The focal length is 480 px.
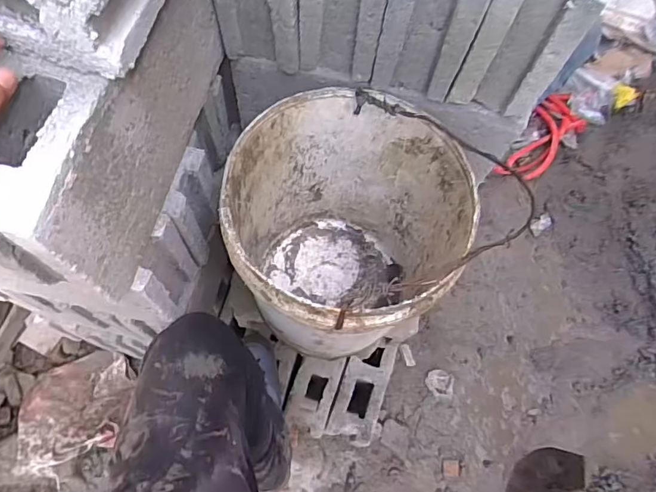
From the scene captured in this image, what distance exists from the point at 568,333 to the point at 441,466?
1.797 feet

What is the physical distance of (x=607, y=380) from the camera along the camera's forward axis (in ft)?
4.57

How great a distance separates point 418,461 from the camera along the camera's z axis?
4.335 feet

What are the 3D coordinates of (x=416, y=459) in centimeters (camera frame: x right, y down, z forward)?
(24.0, 58.6, 132.2)

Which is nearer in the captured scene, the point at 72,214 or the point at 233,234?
the point at 72,214

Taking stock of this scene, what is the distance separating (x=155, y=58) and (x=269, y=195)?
336mm

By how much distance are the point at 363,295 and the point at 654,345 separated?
4.208ft

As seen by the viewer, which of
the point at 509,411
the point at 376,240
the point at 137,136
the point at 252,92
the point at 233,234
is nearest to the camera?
the point at 137,136

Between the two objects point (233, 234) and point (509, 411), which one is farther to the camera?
point (509, 411)

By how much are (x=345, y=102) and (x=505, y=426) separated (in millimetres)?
1127

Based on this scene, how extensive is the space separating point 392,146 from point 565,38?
0.26 meters

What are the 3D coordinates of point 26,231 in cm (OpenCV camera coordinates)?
(-21.0, -1.0, 32.2)

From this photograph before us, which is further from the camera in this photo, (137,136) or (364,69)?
(364,69)

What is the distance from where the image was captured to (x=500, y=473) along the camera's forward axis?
131.8cm

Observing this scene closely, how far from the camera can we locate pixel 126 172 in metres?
0.44

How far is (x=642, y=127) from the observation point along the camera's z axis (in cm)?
156.3

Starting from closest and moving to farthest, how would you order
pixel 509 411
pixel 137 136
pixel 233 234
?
pixel 137 136, pixel 233 234, pixel 509 411

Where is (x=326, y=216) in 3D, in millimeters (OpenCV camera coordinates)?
(-3, -57, 918)

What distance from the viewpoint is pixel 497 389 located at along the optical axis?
1.41m

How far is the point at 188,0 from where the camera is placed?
47.6 cm

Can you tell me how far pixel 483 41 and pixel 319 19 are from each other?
0.18 m

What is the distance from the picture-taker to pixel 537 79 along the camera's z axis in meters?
0.53

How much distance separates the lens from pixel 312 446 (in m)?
1.31
